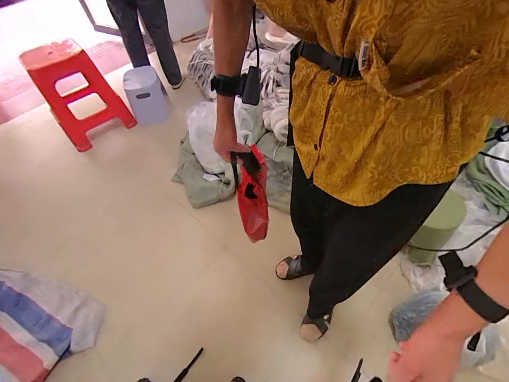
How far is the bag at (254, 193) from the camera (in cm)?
72.8
